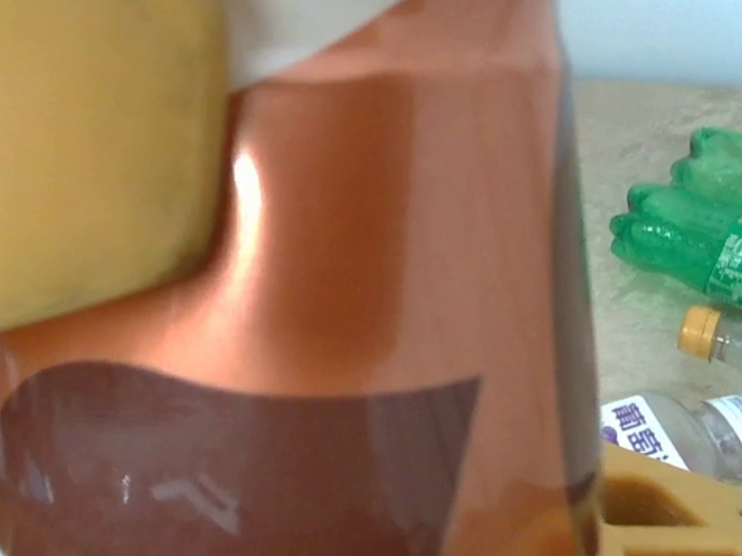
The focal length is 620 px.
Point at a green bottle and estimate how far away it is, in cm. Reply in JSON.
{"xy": [730, 253], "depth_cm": 37.1}
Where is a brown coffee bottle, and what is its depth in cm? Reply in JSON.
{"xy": [352, 409], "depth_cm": 5.0}
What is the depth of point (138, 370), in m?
0.051
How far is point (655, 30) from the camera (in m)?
0.558
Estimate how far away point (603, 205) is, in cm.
49.8
